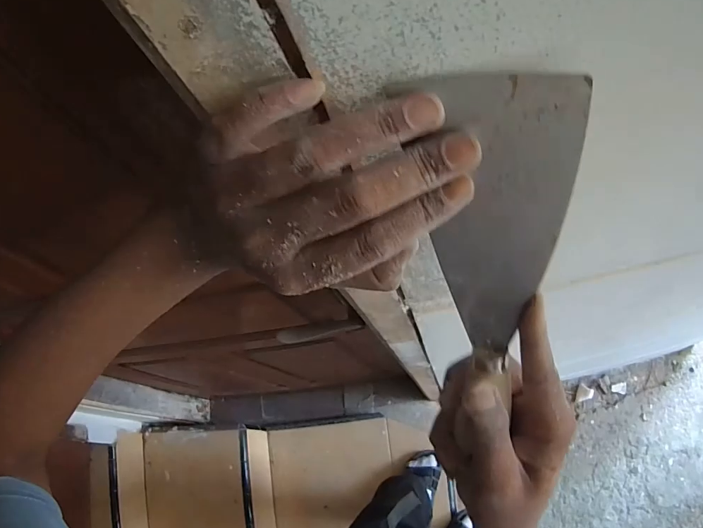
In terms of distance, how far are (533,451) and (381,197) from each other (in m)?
0.146

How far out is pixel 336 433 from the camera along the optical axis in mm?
1322

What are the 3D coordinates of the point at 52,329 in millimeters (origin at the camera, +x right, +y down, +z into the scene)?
(-161, 36, 192)

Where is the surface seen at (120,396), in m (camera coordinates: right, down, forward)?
(-0.638, 0.372, 1.044)

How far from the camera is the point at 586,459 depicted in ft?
4.303

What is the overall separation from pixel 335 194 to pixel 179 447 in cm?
135.3

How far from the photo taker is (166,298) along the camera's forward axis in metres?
0.212

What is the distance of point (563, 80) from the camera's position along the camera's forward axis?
125 millimetres

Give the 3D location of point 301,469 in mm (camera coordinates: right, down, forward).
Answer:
(-154, 671, 1297)

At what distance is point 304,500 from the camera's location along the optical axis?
4.112ft

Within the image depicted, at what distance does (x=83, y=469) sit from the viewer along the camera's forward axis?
1042 mm

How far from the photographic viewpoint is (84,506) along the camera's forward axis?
3.329ft

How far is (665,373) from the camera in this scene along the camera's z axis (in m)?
1.371

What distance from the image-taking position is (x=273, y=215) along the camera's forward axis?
0.145 metres

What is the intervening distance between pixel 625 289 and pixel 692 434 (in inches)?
28.97
